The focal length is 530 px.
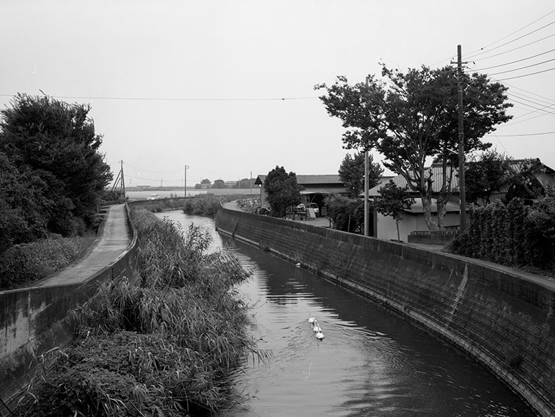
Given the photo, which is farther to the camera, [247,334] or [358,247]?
[358,247]

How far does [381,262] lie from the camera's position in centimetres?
2329

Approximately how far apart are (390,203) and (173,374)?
72.2 ft

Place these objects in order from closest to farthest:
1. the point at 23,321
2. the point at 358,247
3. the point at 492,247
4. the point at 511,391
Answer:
the point at 23,321, the point at 511,391, the point at 492,247, the point at 358,247

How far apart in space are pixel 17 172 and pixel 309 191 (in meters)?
42.8

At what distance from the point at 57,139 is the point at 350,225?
66.5 feet

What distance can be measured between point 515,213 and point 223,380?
1273 cm

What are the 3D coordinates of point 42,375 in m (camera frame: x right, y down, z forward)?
(-3.90, 2.77, 8.64)

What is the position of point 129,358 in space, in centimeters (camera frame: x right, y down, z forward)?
(-276, 278, 972)

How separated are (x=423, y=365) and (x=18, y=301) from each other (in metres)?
10.4

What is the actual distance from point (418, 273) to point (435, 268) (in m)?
1.25

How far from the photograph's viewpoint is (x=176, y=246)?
68.8 feet

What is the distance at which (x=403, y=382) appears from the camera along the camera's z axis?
13026mm

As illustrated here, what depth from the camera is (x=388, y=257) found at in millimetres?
22821

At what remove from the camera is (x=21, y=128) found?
2549 centimetres

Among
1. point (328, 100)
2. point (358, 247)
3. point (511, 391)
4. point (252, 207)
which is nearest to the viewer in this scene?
point (511, 391)

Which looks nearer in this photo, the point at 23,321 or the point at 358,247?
the point at 23,321

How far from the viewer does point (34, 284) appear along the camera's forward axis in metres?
13.3

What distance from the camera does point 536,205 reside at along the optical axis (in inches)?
755

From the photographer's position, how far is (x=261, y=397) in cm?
1184

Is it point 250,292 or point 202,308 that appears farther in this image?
point 250,292

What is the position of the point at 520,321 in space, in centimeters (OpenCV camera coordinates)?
(584, 273, 1277)

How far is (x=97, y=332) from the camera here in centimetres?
1116
